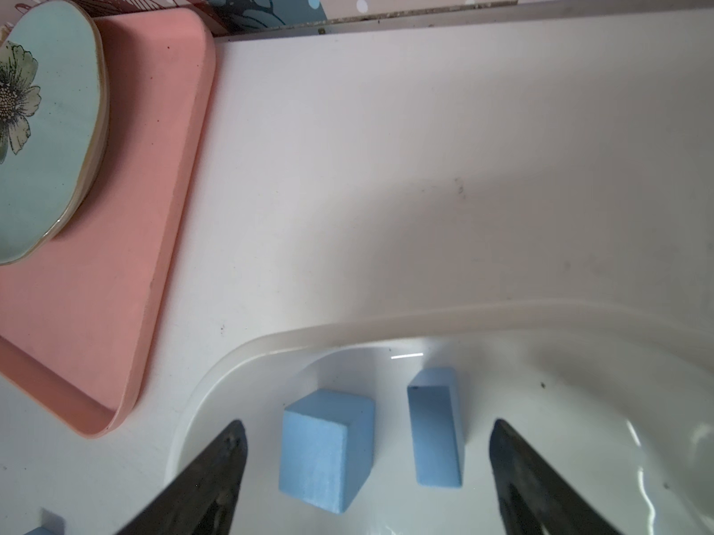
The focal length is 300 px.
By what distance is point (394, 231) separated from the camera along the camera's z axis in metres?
0.146

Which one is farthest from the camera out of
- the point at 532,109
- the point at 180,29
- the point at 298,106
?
the point at 180,29

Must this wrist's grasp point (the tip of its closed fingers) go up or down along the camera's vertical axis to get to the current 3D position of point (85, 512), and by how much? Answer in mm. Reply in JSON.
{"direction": "down", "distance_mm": 107}

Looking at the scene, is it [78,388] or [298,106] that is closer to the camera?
[298,106]

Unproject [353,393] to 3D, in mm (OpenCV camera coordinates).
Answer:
(-1, 57, 145)

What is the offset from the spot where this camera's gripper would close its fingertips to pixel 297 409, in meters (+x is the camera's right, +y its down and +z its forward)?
(-0.029, 0.005, 0.031)

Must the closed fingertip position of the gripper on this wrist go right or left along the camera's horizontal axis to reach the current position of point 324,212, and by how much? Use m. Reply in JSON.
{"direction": "left", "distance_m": 0.022}

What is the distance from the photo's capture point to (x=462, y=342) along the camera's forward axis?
0.128 meters

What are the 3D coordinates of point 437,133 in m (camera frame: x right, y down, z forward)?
(0.039, -0.060, 0.142)

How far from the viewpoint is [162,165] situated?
21.1cm

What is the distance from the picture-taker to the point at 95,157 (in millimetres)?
217

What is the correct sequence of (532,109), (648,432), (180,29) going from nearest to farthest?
(648,432) → (532,109) → (180,29)

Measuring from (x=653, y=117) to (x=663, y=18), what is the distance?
38 millimetres

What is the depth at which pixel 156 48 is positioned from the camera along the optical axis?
22.4 cm

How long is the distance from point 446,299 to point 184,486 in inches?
4.20

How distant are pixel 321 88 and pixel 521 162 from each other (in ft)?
0.370

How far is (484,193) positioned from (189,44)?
0.219 meters

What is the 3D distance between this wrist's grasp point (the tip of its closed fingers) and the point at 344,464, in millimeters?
27

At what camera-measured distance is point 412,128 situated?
147 mm

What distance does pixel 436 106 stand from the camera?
0.470 feet

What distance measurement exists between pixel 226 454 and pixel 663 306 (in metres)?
0.152

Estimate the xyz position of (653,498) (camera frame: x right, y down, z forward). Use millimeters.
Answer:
(102, 75, 100)

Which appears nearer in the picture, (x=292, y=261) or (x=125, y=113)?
(x=292, y=261)

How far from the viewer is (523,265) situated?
0.402 ft

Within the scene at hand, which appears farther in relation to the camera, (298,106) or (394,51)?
(298,106)

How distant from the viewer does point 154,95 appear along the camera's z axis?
0.220 m

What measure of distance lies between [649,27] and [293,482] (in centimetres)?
21.9
